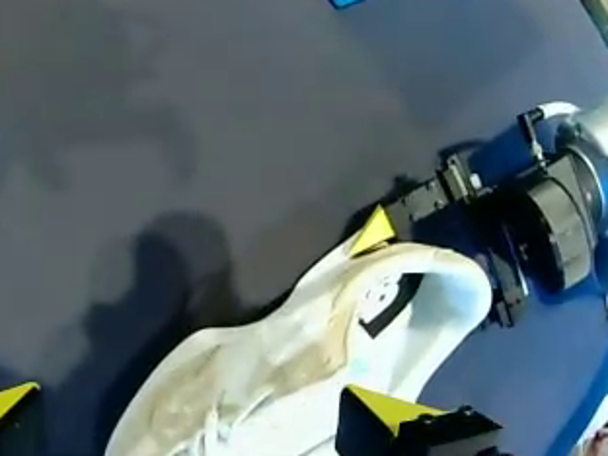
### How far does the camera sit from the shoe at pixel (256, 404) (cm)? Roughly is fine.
Approx. 20cm.

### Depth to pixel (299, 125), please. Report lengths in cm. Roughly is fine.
Approx. 33cm.

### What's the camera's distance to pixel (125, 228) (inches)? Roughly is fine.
Approx. 11in.

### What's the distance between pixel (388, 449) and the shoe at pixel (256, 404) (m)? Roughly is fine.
Approx. 0.13m.

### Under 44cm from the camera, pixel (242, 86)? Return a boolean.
True

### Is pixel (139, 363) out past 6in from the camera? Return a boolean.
True

